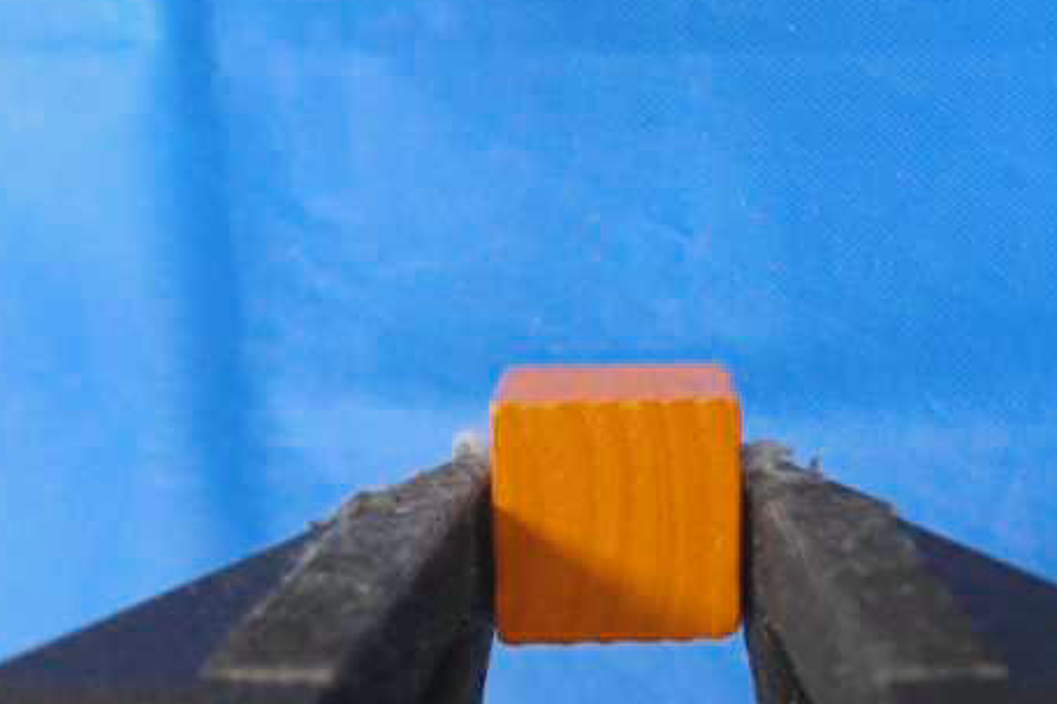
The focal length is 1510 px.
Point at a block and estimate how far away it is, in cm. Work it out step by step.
Location: (615, 457)
Edge pixels: (494, 504), (740, 504)
Apparent size = 740 − 494 = 246 px
True size ≈ 2.4 cm
Depth = focal length × true size / apparent size = 1510 × 2.4 / 246 = 14.7 cm
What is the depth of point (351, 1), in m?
0.307
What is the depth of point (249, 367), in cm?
31.4
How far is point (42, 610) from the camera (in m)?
0.318
